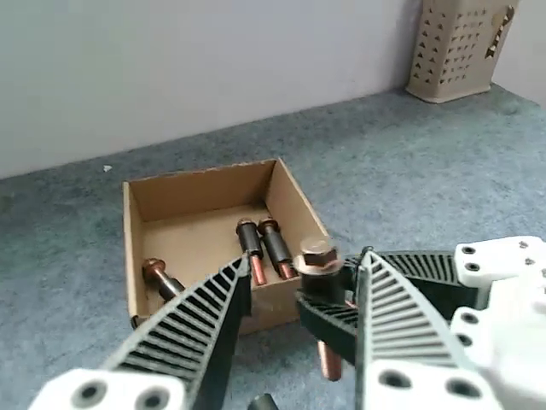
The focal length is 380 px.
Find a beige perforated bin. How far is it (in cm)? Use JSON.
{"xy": [456, 47], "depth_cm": 58.0}
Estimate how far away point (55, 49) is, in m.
0.399
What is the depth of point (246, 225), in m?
0.362
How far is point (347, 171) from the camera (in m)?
0.471
